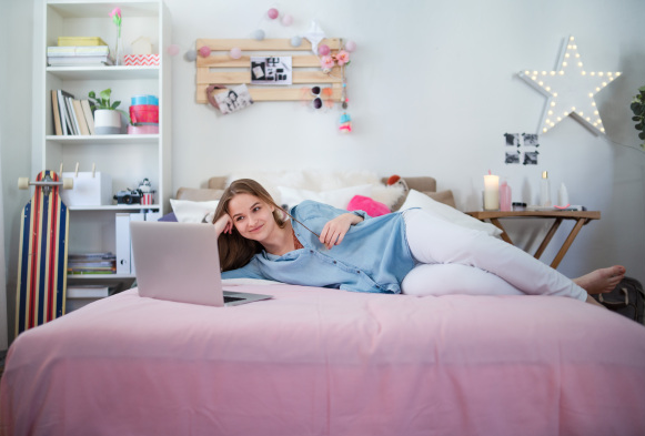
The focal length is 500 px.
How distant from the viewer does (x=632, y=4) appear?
311 centimetres

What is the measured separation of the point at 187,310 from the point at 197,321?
10 cm

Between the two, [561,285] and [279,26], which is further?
[279,26]

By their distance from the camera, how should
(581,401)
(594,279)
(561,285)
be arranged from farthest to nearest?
(594,279)
(561,285)
(581,401)

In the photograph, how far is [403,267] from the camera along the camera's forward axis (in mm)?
1836

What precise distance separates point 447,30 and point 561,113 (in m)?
0.87

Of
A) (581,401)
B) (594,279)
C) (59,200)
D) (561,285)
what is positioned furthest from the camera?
(59,200)

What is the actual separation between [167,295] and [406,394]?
28.2 inches

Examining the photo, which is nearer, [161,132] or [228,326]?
[228,326]

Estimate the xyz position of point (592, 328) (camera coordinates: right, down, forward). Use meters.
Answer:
(0.57, 0.23, 1.04)

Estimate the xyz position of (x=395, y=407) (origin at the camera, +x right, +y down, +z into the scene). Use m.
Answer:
(0.15, 0.38, 0.99)

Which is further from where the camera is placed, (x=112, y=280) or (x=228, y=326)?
(x=112, y=280)

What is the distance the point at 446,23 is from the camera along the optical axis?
122 inches

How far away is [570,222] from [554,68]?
0.98m

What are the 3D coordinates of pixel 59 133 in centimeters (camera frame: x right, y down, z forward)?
(-155, -50, 293)

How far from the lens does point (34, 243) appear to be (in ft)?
8.84

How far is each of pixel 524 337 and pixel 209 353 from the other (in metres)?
0.66

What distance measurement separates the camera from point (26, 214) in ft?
8.82

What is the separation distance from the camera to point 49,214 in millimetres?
2739

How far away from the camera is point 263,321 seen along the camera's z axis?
111cm

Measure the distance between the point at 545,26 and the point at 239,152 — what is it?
2084 millimetres

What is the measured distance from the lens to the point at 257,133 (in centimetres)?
313

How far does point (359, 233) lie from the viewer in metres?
1.86
